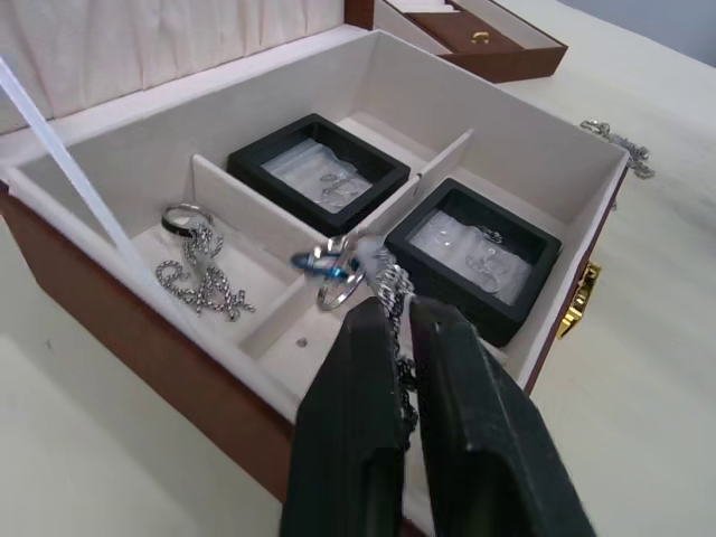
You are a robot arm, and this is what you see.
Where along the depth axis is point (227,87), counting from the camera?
184 millimeters

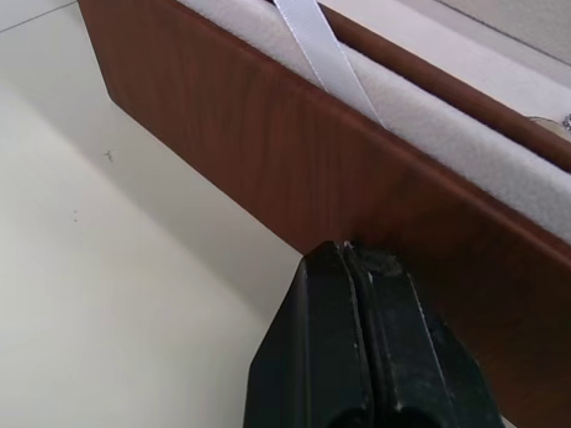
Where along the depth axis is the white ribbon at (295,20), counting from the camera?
74 millimeters

